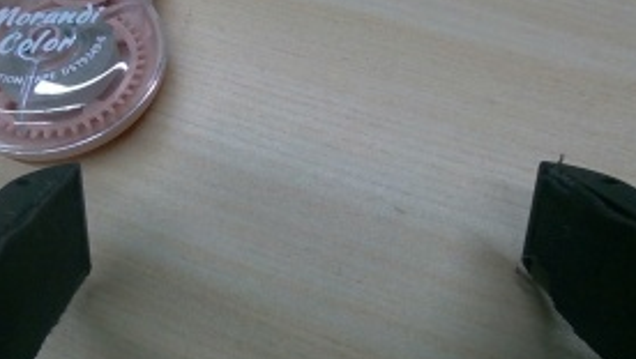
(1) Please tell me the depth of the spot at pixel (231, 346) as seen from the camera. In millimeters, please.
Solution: 99 mm
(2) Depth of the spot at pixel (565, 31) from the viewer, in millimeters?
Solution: 142 mm
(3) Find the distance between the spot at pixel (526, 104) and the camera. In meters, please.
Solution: 0.130 m
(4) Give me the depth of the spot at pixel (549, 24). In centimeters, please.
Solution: 14.2 cm
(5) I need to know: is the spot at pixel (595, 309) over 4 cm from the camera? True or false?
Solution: True
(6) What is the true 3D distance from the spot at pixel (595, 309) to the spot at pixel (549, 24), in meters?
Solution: 0.091 m
